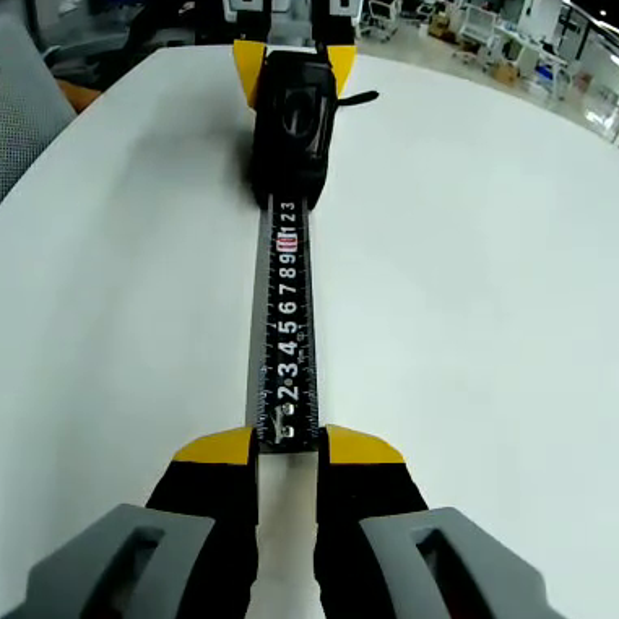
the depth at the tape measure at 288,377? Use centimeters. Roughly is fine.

13 centimeters.

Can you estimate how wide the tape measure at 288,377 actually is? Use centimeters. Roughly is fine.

2 centimeters.

